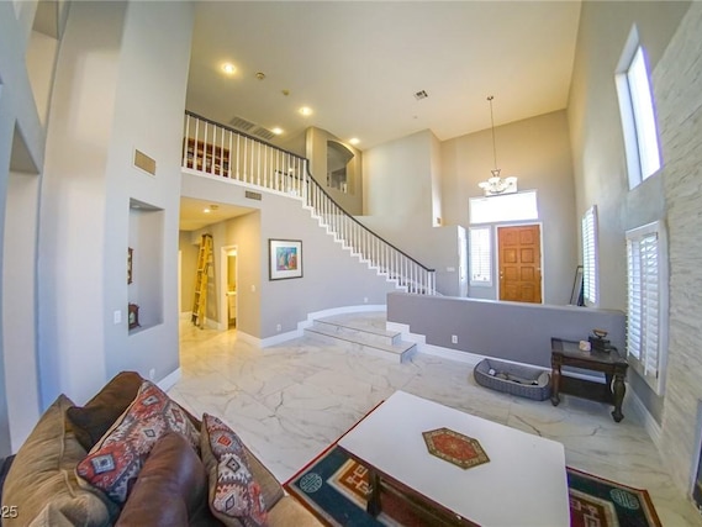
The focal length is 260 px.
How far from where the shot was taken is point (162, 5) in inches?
118

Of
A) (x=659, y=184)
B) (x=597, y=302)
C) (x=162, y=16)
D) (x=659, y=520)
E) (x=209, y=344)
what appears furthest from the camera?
(x=209, y=344)

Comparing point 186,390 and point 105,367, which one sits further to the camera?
point 186,390

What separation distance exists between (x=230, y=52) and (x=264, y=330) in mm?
4877

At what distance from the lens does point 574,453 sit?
2114mm

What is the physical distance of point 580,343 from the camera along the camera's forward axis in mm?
2805

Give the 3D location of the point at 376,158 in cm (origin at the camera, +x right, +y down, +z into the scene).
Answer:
(75, -314, 793)

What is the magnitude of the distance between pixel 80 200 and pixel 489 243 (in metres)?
7.56

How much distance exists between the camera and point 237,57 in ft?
15.1

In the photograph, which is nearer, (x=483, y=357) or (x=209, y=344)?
(x=483, y=357)

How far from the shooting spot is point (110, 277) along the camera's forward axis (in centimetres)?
241

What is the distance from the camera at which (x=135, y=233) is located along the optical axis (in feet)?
10.3

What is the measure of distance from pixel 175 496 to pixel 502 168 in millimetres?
8059

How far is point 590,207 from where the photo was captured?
14.3 ft

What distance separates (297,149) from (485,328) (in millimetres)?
6772

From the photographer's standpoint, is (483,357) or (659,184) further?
(483,357)

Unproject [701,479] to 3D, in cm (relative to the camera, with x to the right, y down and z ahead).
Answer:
(200, 124, 158)

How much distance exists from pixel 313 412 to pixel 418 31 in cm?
562

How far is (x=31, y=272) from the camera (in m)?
2.06

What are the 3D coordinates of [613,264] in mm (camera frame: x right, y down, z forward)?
(3086, 16, 3217)

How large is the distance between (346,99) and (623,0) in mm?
4397

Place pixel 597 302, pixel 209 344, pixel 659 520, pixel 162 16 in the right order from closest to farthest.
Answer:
pixel 659 520, pixel 162 16, pixel 597 302, pixel 209 344

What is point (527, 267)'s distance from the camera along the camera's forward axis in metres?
6.47
